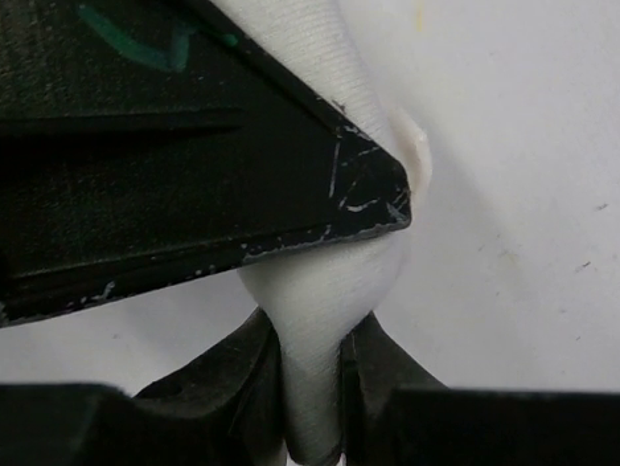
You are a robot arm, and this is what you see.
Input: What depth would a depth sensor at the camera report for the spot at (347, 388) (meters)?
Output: 0.082
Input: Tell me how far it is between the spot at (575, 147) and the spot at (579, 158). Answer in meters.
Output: 0.007
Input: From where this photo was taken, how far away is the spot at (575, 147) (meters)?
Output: 0.294
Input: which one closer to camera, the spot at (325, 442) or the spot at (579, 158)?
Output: spot at (325, 442)
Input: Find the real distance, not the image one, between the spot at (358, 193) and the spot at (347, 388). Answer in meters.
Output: 0.036
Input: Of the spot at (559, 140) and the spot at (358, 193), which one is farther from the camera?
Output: spot at (559, 140)
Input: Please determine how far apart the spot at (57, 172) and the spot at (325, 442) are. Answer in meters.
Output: 0.075
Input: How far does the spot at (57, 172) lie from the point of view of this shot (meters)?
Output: 0.077
